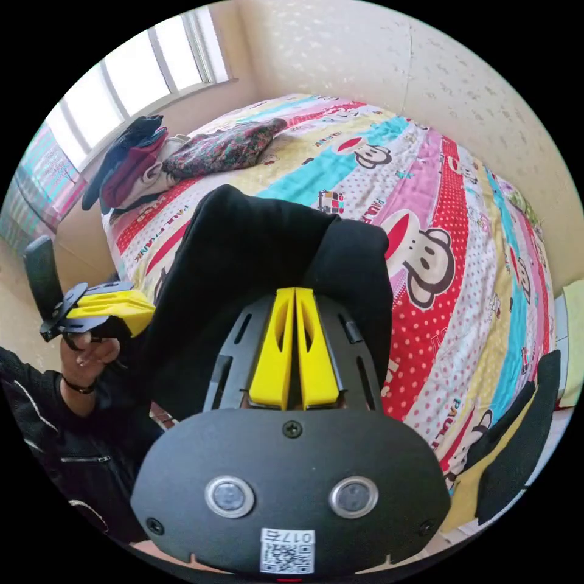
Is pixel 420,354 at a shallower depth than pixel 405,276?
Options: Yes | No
Yes
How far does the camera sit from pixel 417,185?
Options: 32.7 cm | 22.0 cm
32.7 cm
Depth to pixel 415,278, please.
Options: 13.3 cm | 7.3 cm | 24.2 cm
24.2 cm
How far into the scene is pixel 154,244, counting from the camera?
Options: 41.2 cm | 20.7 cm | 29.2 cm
29.2 cm
